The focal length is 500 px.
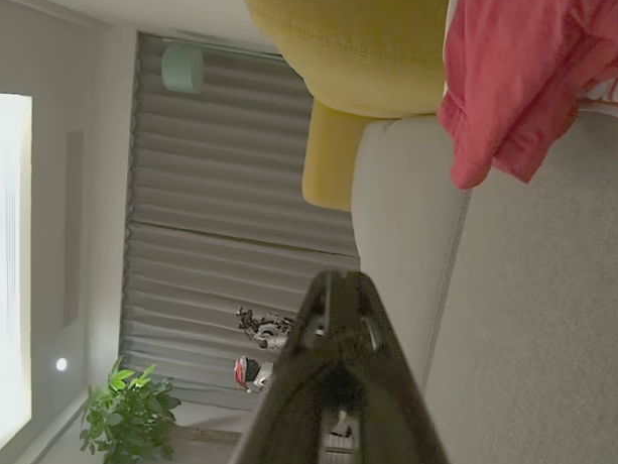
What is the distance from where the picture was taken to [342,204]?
10.049ft

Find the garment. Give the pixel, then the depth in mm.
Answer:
(579, 3), 186 mm

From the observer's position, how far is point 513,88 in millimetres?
223

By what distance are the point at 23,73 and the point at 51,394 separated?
7.627 feet

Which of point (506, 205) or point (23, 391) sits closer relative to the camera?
point (506, 205)

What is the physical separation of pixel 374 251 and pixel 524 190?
34.70 inches

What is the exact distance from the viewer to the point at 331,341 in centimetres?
8.3

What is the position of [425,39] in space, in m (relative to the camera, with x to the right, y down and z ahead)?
(0.136, -0.222, 0.574)

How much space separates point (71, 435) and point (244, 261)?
1.793m

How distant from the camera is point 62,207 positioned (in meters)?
3.592

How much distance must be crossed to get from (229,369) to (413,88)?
390.6 centimetres

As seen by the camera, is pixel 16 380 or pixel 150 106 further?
pixel 150 106

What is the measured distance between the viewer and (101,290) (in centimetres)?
409.4

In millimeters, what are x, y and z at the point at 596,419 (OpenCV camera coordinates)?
(130, 85, 214)

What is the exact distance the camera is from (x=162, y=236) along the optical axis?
4.047 m

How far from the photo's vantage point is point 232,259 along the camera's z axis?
13.234 ft

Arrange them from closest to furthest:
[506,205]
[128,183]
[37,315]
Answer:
[506,205], [37,315], [128,183]

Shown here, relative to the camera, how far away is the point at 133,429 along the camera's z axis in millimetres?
3444
